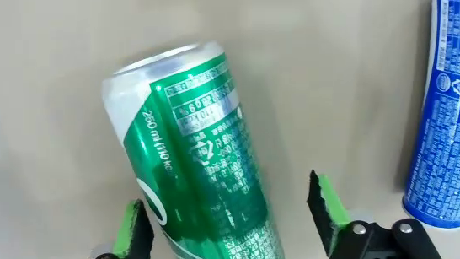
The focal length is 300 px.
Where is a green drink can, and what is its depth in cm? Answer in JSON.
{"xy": [173, 105], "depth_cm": 10.3}
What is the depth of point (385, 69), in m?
0.155
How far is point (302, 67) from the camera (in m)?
0.151
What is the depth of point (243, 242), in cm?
12.1
